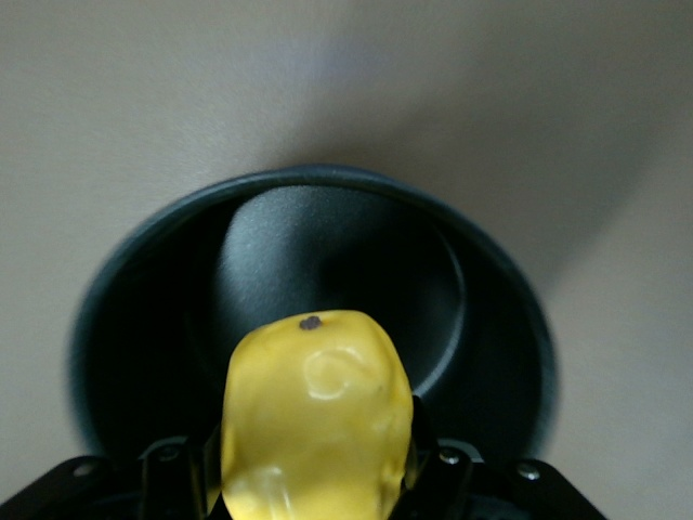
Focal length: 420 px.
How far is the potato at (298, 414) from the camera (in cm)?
13.3
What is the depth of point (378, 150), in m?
0.200
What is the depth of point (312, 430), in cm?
12.4
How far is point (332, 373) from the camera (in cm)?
12.7
